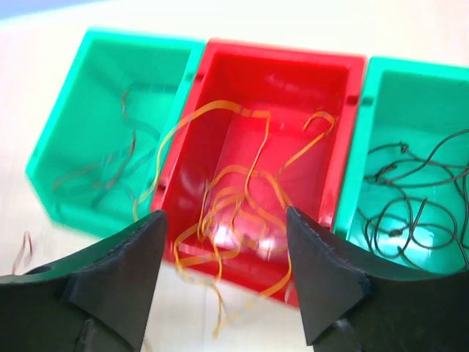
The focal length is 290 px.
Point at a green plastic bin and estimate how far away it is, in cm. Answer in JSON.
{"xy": [127, 84], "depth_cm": 32.1}
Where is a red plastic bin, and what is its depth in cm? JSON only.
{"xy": [290, 83], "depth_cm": 23.0}
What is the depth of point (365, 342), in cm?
6.5
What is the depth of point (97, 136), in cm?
29.6
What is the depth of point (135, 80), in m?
0.32
